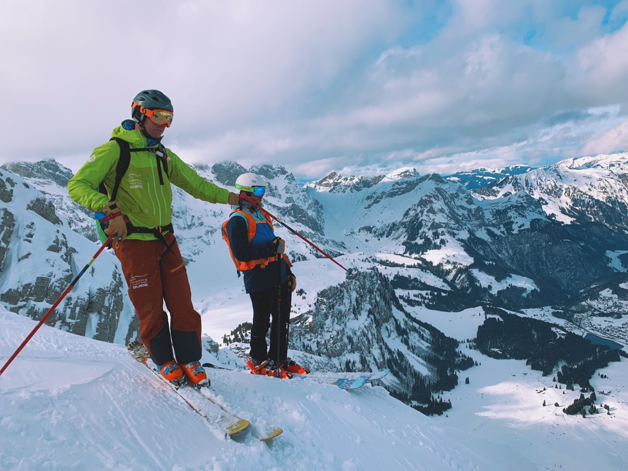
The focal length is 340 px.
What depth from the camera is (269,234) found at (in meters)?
8.44

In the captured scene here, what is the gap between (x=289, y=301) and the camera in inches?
348

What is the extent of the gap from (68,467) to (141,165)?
4138mm

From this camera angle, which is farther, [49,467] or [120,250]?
[120,250]

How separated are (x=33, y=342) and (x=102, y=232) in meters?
3.16

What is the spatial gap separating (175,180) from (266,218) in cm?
247

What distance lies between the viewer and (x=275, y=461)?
4383mm

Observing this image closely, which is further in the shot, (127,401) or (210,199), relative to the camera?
(210,199)

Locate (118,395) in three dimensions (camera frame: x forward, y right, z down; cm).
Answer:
(499, -283, 232)

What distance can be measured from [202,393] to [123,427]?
1365 millimetres

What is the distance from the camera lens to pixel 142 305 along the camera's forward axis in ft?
18.5

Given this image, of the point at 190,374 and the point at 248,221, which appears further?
the point at 248,221

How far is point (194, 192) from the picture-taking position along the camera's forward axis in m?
7.27

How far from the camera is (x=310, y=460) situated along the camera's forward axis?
187 inches

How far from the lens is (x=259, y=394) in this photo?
6359 mm

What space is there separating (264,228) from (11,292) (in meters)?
49.9

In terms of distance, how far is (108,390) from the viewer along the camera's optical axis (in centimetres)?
504

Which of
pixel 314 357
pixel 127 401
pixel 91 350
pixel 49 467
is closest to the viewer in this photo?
pixel 49 467

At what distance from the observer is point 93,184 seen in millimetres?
5047

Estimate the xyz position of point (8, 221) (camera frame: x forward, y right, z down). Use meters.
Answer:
(46.41, -41.25, -1.91)

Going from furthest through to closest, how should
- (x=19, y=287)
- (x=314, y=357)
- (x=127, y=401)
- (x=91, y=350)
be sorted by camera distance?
(x=314, y=357) > (x=19, y=287) > (x=91, y=350) > (x=127, y=401)

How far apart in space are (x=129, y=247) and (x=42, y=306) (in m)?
50.5

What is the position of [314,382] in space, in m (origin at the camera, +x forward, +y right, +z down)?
(8.15, 0.00, 3.48)
